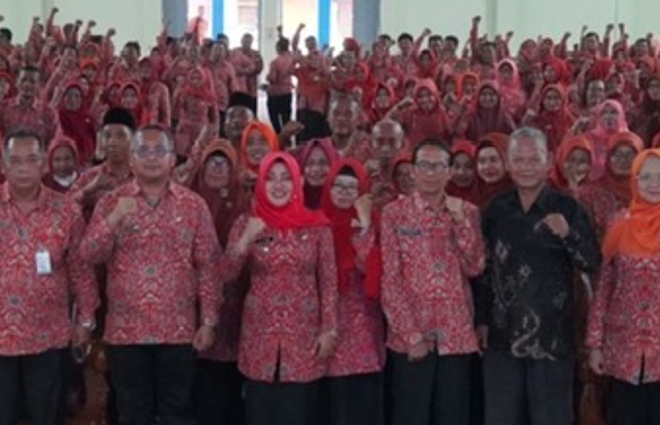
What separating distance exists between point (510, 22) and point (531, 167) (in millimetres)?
15825

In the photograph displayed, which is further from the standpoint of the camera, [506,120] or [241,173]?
[506,120]

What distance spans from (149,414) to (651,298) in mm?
1969

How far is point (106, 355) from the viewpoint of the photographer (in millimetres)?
4977

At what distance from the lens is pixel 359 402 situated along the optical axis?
4.83m

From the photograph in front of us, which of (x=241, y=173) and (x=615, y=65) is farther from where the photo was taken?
(x=615, y=65)

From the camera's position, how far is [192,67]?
36.1 ft

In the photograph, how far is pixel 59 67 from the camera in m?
9.79

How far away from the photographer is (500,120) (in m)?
8.94

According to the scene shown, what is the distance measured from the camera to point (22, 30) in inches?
761

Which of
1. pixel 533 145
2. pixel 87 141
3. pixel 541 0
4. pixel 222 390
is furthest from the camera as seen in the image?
pixel 541 0

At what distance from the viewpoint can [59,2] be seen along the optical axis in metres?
19.5

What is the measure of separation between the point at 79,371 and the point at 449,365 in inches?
64.3

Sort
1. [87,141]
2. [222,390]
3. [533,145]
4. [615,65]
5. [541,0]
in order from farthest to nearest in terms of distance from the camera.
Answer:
[541,0]
[615,65]
[87,141]
[222,390]
[533,145]

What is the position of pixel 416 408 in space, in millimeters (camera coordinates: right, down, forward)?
(332, 757, 4675)

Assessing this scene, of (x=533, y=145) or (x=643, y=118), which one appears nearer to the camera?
(x=533, y=145)

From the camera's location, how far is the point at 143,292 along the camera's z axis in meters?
4.54

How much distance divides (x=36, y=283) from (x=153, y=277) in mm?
441

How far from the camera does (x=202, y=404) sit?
5238 mm

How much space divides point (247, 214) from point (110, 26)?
15111 millimetres

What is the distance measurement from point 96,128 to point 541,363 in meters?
5.09

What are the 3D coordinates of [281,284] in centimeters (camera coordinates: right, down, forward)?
(-19, 28, 457)

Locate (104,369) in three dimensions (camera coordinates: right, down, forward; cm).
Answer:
(-94, 66, 498)
